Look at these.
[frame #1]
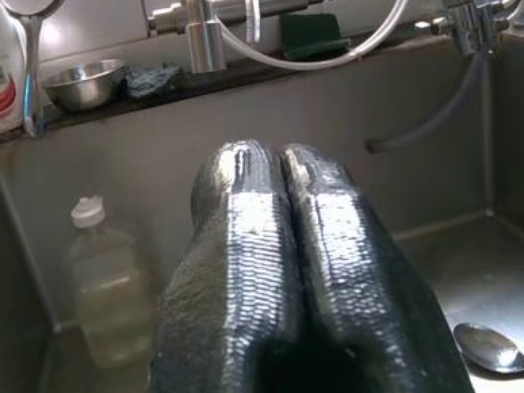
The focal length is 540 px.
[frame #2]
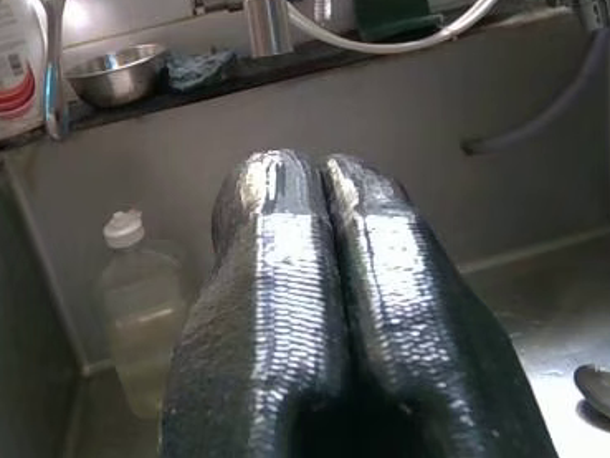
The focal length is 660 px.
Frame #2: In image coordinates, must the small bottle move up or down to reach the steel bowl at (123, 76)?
up
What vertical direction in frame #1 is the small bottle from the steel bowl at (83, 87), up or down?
down
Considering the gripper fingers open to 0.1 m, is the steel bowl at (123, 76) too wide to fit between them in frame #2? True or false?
false
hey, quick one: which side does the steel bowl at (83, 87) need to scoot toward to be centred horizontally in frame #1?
right
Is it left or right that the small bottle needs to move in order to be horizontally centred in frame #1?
right
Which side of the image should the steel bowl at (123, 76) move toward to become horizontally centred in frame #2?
right
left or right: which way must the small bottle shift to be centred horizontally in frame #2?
right
